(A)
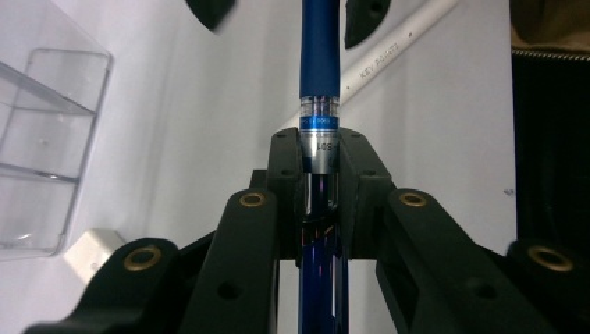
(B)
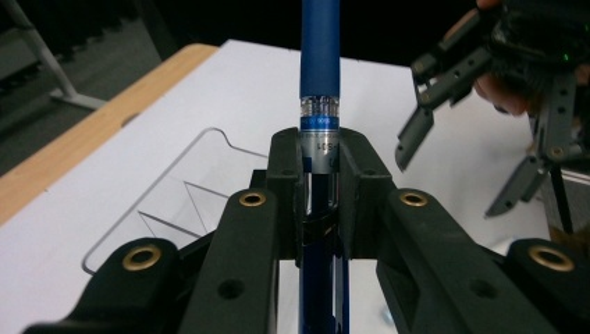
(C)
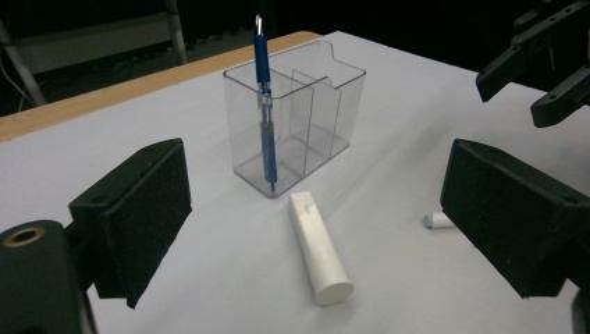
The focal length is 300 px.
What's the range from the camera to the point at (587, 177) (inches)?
12.7 in
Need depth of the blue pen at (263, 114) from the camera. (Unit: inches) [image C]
8.8 in
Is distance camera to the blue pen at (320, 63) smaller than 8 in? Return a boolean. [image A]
True
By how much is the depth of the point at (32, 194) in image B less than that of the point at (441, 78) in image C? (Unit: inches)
5.5 in
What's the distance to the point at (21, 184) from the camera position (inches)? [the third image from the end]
5.5 in
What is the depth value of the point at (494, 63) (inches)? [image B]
7.3 in
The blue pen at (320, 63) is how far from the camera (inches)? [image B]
3.4 in
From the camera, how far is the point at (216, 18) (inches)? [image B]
44.2 in
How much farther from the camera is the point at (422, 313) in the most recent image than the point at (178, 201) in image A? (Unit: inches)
1.3 in
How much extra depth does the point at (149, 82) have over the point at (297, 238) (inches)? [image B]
17.8 in
